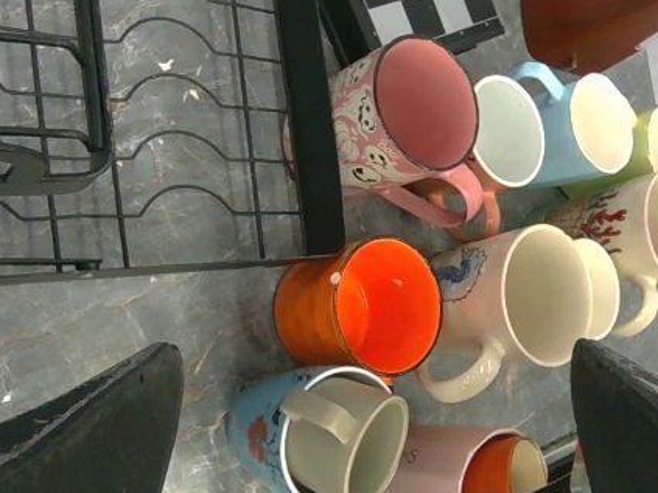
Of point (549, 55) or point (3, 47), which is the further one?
point (549, 55)

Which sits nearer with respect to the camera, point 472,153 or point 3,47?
point 3,47

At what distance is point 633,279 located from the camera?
52.8 centimetres

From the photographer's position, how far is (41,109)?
1.276 ft

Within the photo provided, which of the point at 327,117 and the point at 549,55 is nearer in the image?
the point at 327,117

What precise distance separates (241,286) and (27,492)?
38.0 cm

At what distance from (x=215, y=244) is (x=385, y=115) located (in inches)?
5.63

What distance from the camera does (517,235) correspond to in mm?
424

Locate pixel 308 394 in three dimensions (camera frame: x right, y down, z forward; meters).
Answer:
(-0.010, 0.075, 0.342)

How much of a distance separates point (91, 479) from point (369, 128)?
32.9cm

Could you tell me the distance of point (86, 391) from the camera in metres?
0.11

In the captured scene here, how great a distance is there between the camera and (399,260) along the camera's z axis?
1.464ft

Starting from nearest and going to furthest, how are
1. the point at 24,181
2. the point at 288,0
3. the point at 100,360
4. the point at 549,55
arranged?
the point at 24,181
the point at 100,360
the point at 288,0
the point at 549,55

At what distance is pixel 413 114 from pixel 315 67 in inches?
3.10

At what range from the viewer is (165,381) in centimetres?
13.8

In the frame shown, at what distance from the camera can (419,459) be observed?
1.449ft

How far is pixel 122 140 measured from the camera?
1.361 feet

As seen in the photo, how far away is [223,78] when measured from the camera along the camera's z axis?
0.46 m

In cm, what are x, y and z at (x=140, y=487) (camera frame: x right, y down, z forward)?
(-3.4, 4.4, 12.3)

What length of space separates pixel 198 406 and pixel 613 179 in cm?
39.4

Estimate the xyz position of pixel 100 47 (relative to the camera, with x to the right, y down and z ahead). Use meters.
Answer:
(-0.059, -0.051, 0.180)

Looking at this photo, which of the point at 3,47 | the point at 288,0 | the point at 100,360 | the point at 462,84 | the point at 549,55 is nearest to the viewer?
the point at 3,47

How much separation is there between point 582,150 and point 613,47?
0.19 meters
